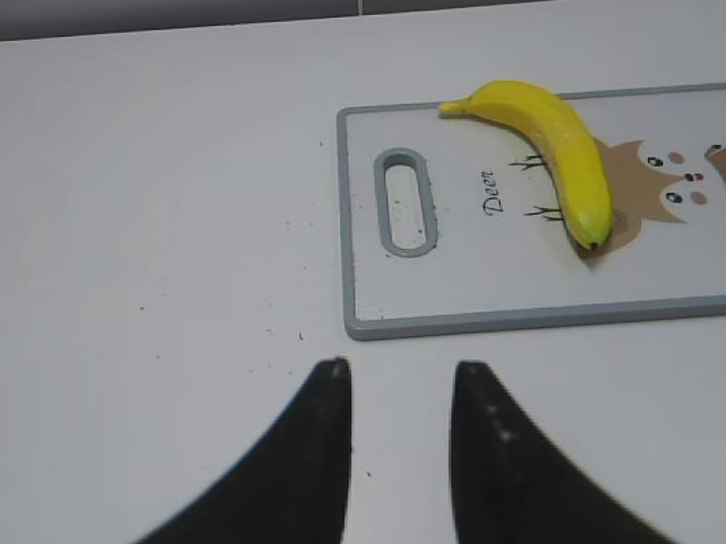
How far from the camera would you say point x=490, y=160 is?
approx. 50.7cm
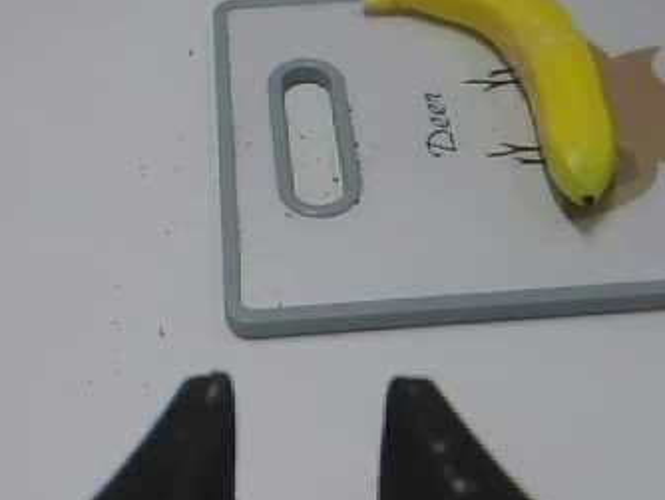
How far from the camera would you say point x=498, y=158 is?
approx. 47.6cm
